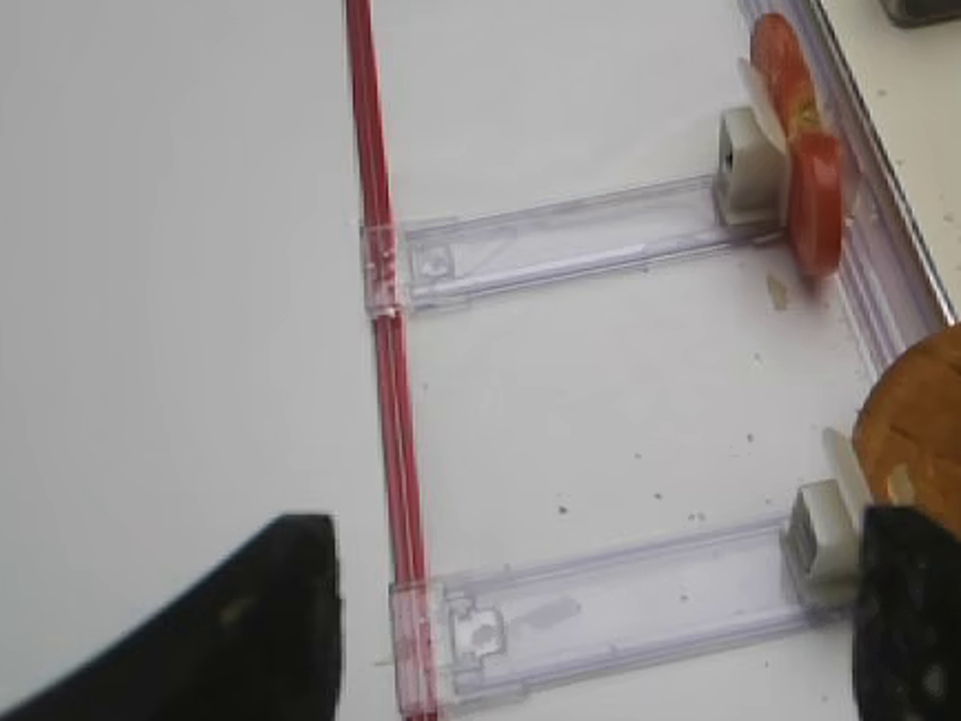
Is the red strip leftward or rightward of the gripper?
left

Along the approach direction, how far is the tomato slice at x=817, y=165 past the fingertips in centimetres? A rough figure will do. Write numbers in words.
twenty-three centimetres

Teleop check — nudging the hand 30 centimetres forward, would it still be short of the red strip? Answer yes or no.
no

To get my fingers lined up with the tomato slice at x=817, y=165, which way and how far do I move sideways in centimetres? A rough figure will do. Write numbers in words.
right by seven centimetres

